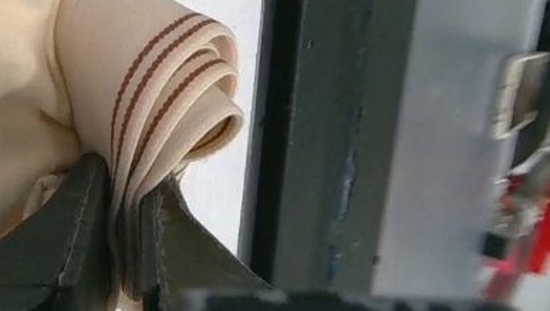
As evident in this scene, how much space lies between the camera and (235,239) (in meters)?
0.245

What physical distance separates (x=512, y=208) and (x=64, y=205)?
2.672 feet

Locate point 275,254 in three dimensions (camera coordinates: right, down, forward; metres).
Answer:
(-0.001, 0.044, 0.285)

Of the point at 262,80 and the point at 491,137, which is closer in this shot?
the point at 262,80

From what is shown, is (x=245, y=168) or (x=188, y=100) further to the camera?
(x=245, y=168)

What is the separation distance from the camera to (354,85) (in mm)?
310

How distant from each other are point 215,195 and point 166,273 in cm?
14.4

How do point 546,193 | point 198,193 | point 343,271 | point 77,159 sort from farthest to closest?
point 546,193, point 343,271, point 198,193, point 77,159

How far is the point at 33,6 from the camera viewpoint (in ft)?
0.414

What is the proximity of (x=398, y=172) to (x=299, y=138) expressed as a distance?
15.2cm

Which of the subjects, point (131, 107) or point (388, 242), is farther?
point (388, 242)

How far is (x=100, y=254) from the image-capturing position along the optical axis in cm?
10.1

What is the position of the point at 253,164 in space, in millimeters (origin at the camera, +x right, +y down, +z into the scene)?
(-9, 3, 257)

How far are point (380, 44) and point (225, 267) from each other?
257 mm

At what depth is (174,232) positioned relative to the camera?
0.314ft

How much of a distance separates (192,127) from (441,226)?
1.524 feet

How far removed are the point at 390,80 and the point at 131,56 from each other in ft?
0.810

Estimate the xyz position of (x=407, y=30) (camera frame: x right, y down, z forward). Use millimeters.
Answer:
(71, -69, 354)

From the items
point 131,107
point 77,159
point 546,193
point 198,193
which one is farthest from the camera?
point 546,193

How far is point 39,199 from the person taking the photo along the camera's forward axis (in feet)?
0.441

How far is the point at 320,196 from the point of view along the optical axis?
12.18 inches

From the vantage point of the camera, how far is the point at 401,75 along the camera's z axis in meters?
0.366

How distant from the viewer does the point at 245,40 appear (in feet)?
0.707
